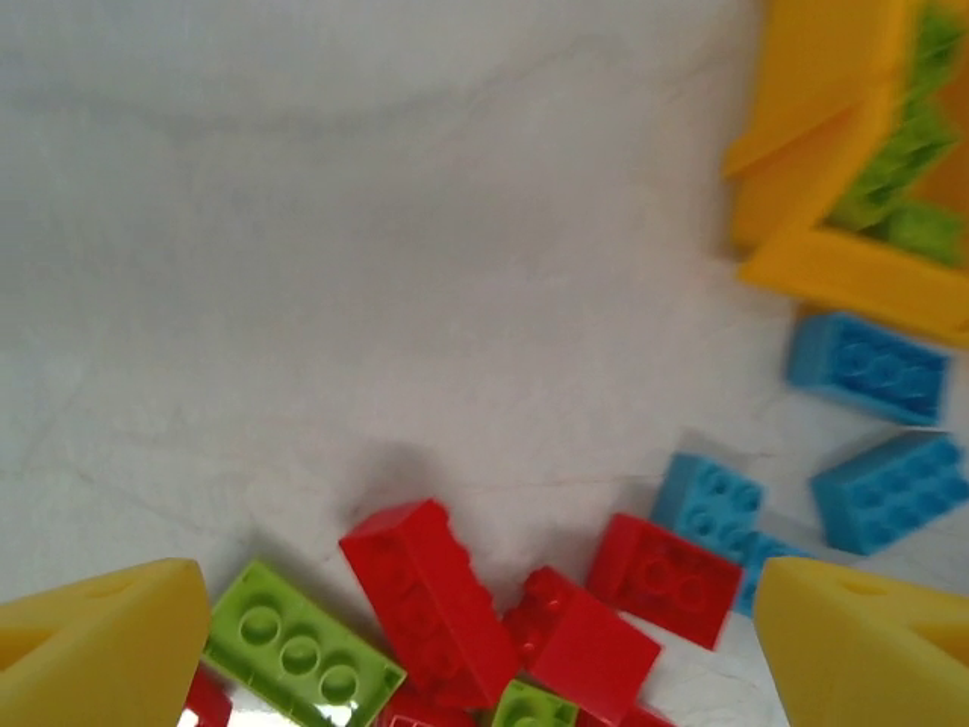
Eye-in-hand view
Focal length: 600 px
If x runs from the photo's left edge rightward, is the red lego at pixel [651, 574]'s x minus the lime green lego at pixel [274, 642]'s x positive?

yes

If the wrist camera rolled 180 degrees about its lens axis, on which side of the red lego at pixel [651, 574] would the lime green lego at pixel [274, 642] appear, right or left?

right

